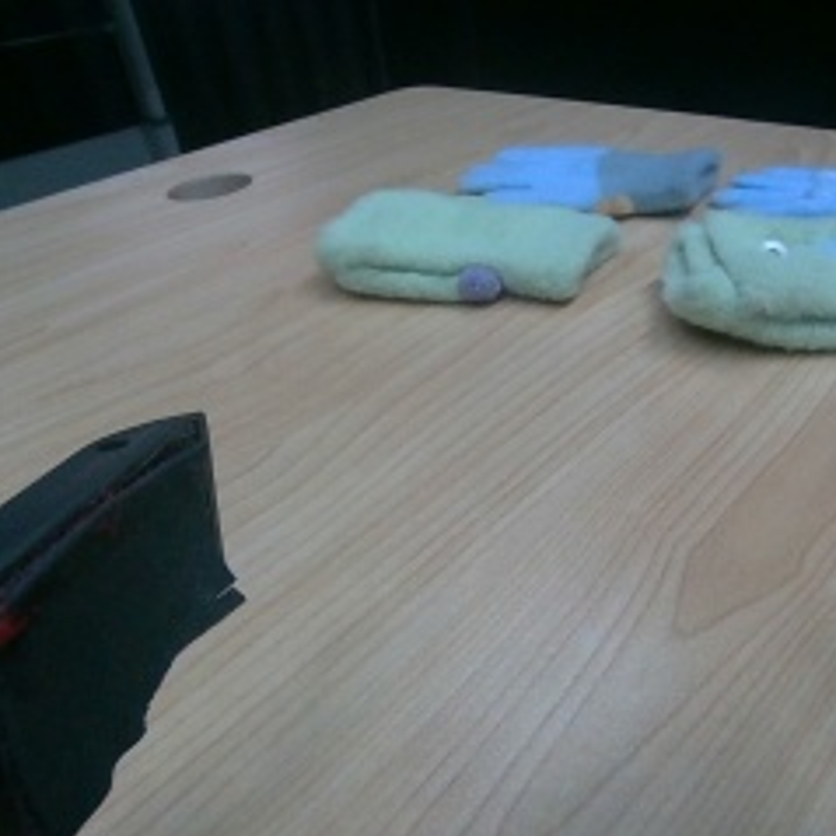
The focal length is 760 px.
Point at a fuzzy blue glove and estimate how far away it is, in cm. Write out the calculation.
Pixel: (596, 180)
Opposite edges: (463, 181), (711, 181)
Size in the image = 711 - 463 = 248 px
Actual size ≈ 12.5 cm
Depth = focal length · actual size / size in the image = 760 · 12.5 / 248 = 38.3 cm
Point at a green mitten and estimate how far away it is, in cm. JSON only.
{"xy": [792, 285], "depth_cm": 24.1}
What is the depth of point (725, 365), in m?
0.245
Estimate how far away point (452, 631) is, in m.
0.165
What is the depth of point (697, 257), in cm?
26.0
